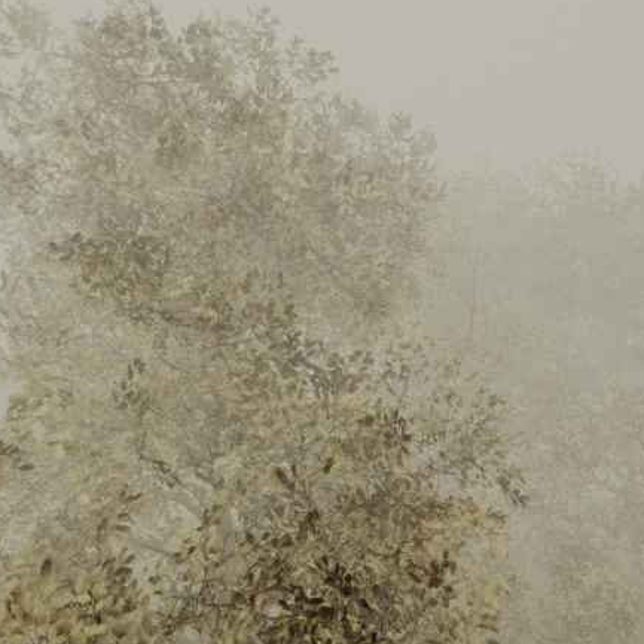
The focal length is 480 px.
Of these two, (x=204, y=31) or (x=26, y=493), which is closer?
(x=204, y=31)

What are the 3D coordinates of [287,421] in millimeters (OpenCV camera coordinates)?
(-336, 1033, 5301)

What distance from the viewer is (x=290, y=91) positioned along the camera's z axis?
19.6ft

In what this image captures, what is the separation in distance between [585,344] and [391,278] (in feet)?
41.1

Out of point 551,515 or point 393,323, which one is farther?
point 551,515

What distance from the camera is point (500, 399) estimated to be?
600cm

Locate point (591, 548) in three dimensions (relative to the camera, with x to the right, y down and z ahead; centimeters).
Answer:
(811, 667, 1425)

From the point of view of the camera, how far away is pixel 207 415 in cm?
704

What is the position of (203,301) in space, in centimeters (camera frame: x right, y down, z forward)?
(-124, -26, 522)

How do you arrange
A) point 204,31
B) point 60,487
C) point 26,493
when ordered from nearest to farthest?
point 204,31 < point 26,493 < point 60,487

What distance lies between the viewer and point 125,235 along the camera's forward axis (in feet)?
16.8

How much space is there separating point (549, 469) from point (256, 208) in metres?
11.0

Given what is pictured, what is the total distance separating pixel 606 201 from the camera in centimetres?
1538

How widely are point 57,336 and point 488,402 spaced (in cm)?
496

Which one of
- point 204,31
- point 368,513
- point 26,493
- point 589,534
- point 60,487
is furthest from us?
point 589,534

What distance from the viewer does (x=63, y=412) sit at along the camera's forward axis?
15.7 ft

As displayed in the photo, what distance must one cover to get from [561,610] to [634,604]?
266 cm

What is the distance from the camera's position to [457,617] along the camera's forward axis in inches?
192

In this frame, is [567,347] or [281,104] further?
[567,347]

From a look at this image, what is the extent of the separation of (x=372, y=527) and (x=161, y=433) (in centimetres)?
284

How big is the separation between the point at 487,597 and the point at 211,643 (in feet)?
18.5

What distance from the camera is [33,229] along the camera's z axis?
8.85 meters

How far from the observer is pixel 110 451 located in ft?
15.7
